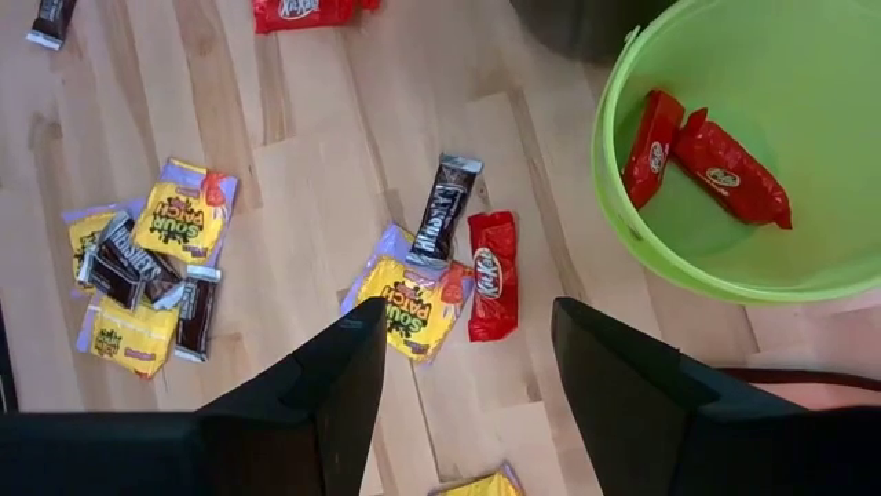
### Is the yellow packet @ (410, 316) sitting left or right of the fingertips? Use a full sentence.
Compared with the jaws, the yellow packet @ (410, 316) is off to the left.

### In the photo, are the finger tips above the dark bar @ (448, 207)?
No.

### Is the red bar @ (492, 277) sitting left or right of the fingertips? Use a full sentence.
Compared with the jaws, the red bar @ (492, 277) is off to the right.

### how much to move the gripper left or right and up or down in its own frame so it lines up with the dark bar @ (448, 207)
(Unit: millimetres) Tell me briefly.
Shift 4 millimetres left and 31 millimetres down.

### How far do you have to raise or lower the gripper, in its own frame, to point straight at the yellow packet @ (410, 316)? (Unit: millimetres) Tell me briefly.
Move 107 millimetres down.

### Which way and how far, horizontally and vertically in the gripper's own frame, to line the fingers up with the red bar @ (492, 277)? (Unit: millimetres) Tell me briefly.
Go 26 millimetres right and 73 millimetres down.

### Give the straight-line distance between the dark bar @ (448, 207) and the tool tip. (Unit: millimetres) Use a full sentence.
Right now, the dark bar @ (448, 207) is 217 millimetres from the gripper tips.

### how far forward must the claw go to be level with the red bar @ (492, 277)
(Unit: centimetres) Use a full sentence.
Ignoring sideways offset, the red bar @ (492, 277) is ahead of the fingertips along the tool axis by 18.5 centimetres.

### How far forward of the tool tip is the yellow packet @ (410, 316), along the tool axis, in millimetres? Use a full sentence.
The approach depth from the fingertips to the yellow packet @ (410, 316) is about 192 millimetres.

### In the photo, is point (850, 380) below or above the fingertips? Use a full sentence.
Point (850, 380) appears below the fingertips in the photo.

